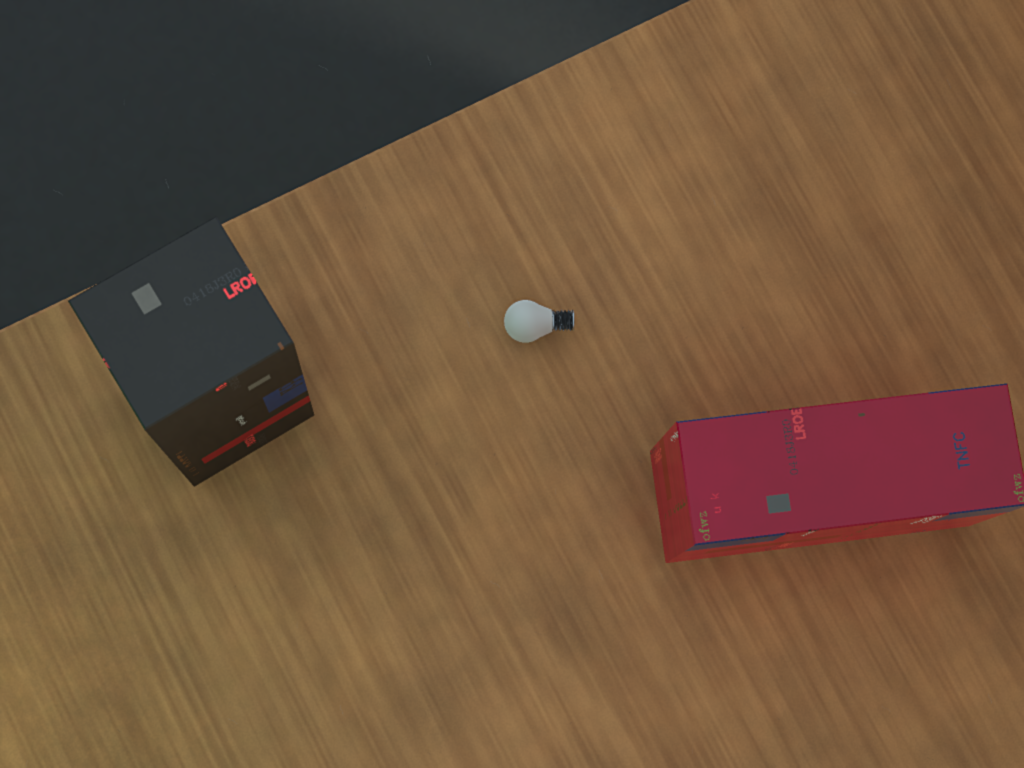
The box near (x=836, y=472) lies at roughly 870mm from the camera.
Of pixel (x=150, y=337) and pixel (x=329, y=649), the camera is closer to pixel (x=150, y=337).
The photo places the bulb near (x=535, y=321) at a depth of 952mm.
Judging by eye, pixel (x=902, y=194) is 1000mm from the camera.
